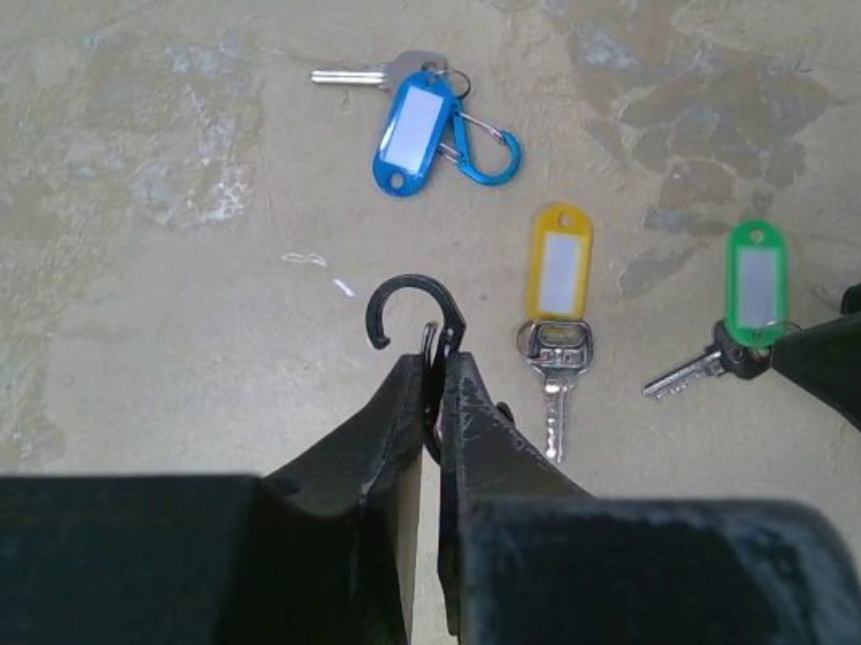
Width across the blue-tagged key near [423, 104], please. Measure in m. Probably around 0.021 m.
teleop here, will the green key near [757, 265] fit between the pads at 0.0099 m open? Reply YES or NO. NO
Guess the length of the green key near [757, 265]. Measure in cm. Maybe 4.8 cm.
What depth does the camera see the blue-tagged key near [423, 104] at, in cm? It's roughly 23.6 cm from the lens.
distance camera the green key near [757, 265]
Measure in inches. Depth: 9.5 in.
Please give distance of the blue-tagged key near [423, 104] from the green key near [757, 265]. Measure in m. Around 0.142 m, point to point.
